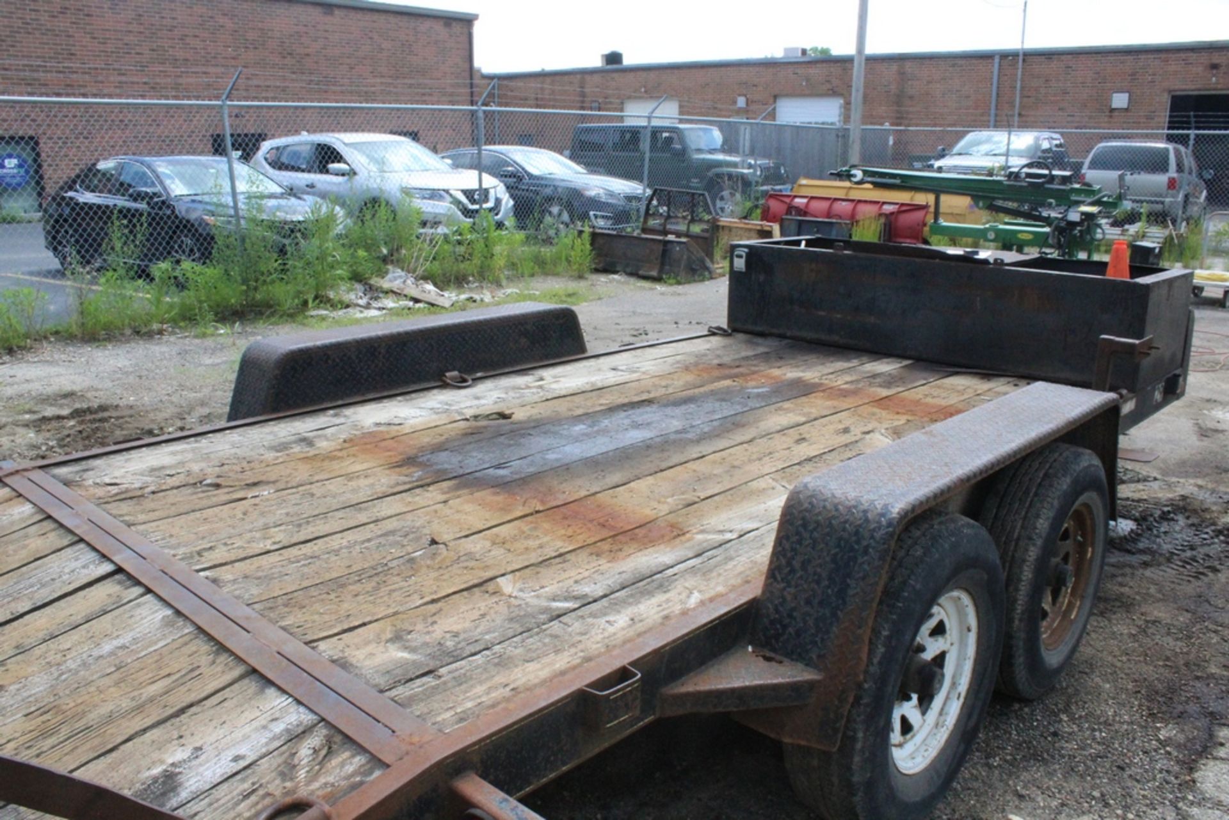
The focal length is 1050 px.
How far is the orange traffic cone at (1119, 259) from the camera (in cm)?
473.0
